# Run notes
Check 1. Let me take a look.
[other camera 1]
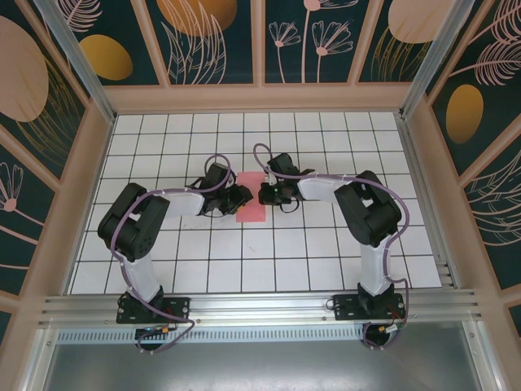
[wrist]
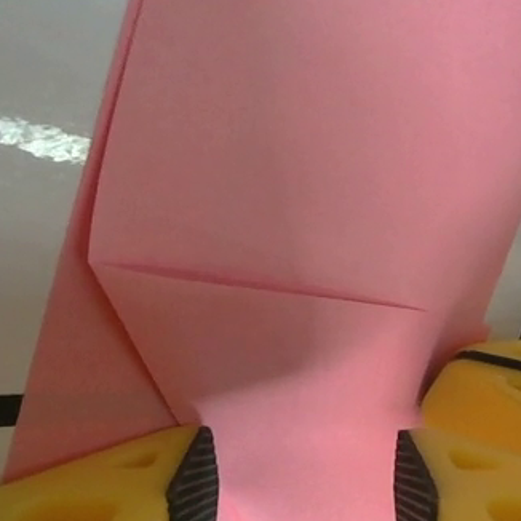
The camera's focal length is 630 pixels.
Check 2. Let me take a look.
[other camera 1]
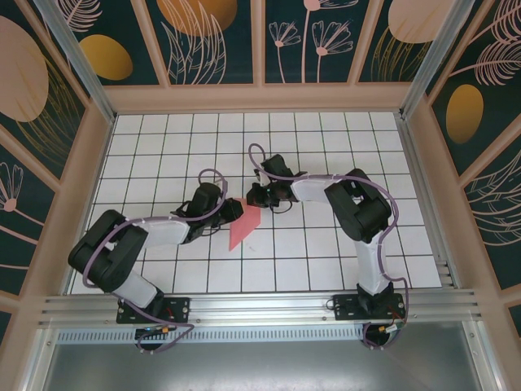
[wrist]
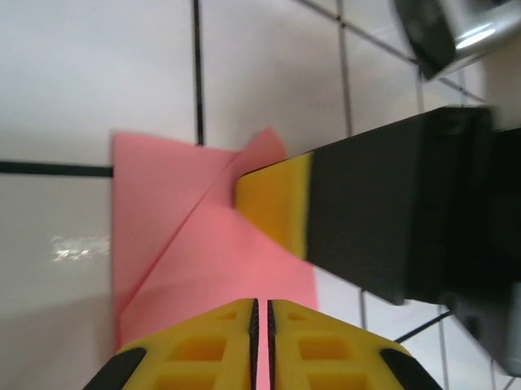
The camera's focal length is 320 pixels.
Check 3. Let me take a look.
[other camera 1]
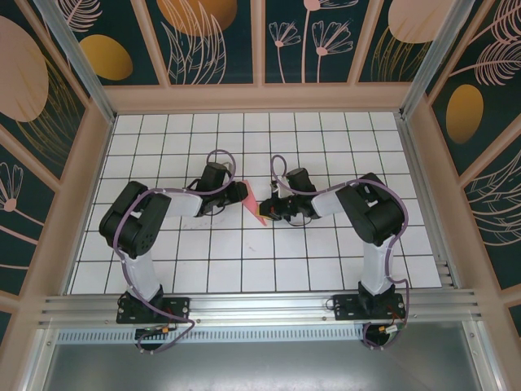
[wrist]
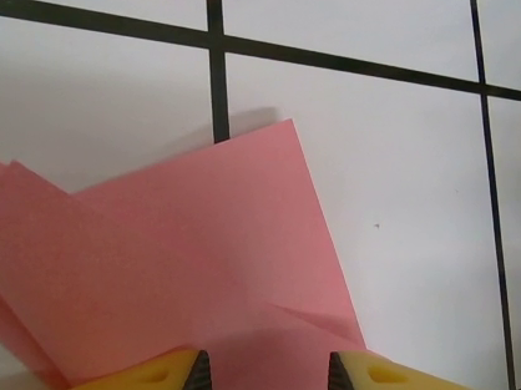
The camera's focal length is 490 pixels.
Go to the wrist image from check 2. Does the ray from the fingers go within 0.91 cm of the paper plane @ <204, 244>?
no
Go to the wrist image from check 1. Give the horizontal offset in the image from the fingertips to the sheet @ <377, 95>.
right 1.2 cm
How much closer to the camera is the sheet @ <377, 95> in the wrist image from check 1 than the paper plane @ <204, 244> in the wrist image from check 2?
2.4 cm
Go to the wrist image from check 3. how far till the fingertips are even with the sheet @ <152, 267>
0.7 cm
